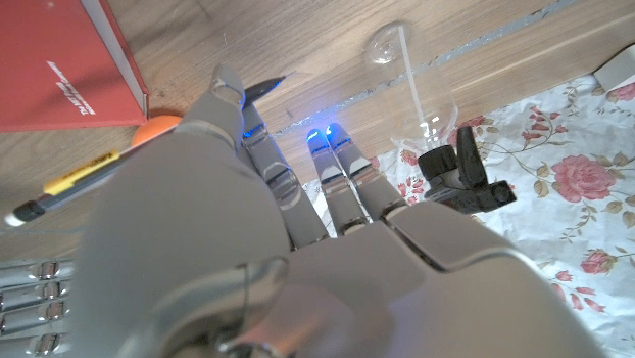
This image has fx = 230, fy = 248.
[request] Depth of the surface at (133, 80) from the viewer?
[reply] 6.9 inches.
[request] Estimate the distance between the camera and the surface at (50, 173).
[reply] 11.2 inches.
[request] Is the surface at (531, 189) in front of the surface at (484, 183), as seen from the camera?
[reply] No.
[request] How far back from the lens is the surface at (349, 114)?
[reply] 14.0 inches.
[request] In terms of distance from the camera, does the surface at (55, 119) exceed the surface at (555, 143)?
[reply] No.
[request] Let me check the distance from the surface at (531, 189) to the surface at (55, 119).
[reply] 25.4 inches.
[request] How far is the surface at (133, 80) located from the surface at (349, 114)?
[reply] 10.4 inches.
